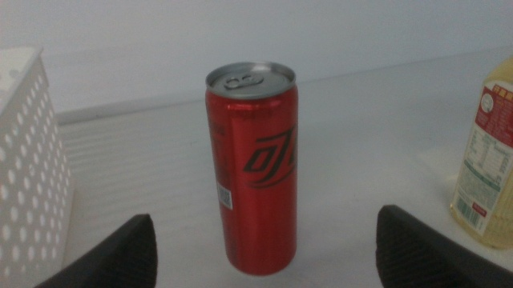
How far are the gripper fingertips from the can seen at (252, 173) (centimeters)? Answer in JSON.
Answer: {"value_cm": 9.3}
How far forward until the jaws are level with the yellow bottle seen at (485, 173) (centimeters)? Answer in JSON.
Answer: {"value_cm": 14.8}
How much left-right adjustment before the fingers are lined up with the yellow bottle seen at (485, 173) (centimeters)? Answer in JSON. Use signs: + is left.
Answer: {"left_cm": -16.8}
